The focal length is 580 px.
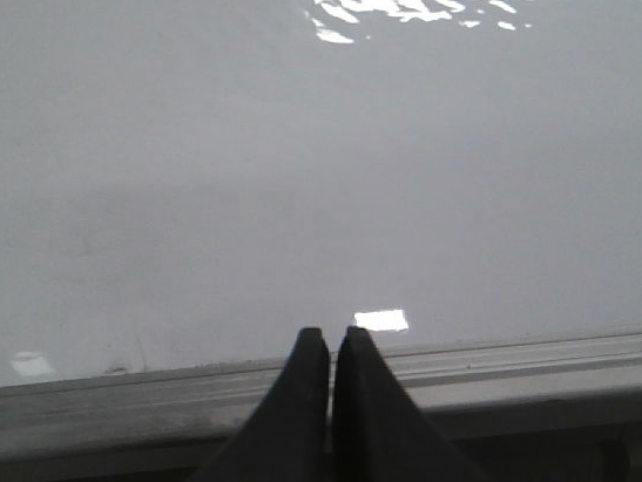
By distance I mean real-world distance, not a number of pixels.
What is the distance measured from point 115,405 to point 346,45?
131mm

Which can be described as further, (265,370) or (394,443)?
(265,370)

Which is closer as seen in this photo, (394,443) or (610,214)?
(394,443)

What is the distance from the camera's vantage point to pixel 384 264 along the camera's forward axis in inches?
7.09

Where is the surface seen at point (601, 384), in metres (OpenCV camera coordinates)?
(0.083, 0.042, 0.173)

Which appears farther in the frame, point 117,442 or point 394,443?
point 117,442

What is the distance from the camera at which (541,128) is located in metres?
0.18

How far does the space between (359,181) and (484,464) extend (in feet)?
0.30

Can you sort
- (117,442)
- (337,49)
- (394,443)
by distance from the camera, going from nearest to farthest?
(394,443)
(117,442)
(337,49)

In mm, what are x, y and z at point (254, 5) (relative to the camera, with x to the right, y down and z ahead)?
(-22, -77, 185)

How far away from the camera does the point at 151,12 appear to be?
18.3 centimetres

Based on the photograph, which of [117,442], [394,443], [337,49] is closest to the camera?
[394,443]

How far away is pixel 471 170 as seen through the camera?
0.594ft

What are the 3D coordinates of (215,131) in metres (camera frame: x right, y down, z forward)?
(-0.033, -0.035, 0.182)

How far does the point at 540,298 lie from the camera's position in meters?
0.18

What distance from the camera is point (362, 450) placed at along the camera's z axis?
7.5cm

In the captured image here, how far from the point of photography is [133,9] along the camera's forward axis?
183 mm

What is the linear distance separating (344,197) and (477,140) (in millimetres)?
46

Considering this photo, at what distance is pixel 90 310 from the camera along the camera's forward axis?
18.2 cm

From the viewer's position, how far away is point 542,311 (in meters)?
0.18

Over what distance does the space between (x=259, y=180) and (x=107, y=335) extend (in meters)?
0.07

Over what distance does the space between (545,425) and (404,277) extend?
5.8cm

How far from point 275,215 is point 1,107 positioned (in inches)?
3.61
